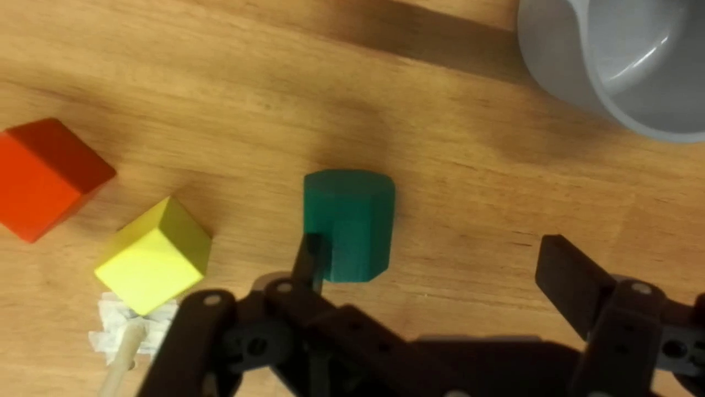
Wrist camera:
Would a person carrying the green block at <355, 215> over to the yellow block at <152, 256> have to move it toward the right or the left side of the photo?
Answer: left
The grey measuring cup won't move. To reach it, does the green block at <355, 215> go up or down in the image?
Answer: up
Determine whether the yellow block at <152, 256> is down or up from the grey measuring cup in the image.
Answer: down
